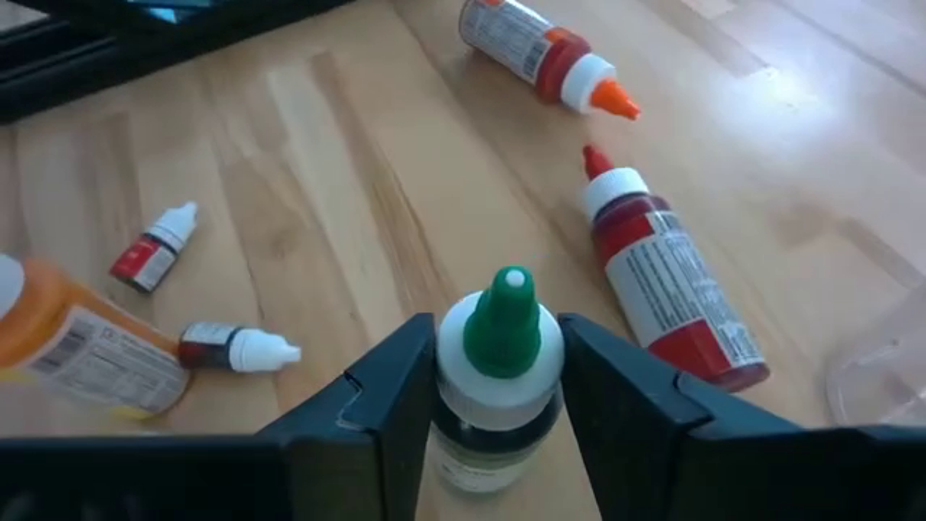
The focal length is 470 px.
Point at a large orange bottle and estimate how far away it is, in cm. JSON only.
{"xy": [78, 348], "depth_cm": 14.6}
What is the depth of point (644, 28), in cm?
29.3
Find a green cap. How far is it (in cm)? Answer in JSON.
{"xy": [502, 324], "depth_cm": 8.6}
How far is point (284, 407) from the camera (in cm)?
19.0
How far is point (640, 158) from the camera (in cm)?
23.9
